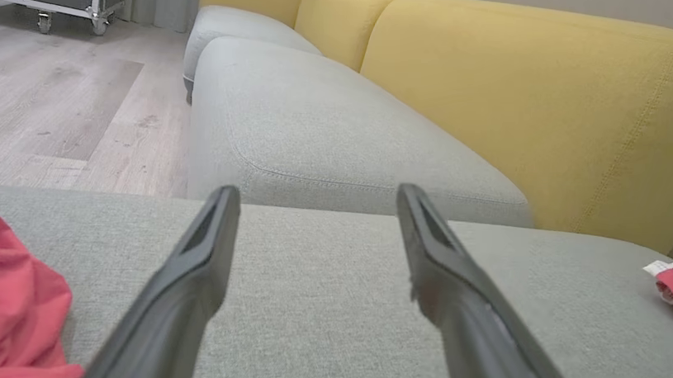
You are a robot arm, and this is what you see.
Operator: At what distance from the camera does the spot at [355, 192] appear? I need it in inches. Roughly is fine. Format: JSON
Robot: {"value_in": 23}
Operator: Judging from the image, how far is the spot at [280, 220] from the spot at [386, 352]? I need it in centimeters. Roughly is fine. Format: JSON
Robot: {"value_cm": 15}
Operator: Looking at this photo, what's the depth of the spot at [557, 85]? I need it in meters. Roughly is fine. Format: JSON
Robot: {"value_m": 0.78}
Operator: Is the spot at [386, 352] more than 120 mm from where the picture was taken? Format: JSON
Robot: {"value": true}
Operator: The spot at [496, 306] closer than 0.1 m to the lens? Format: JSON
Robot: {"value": true}
